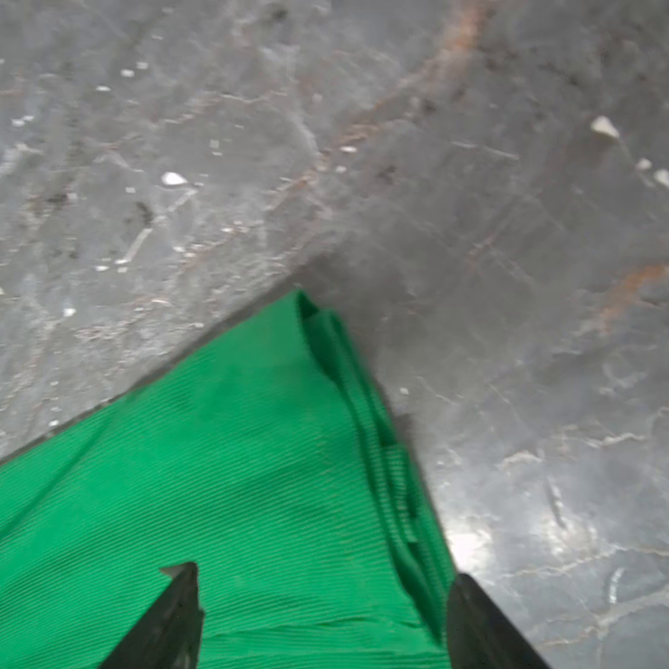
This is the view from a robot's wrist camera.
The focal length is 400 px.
(1) Along the approach vector, what's the offset from the TCP to the green cloth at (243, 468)?
[1] 2 cm
[2] 4 cm
[3] 7 cm
Solution: 3
(2) How far to the left or right of where the gripper is pointing is the green cloth?
[1] right 3 cm
[2] left 3 cm
Solution: 2
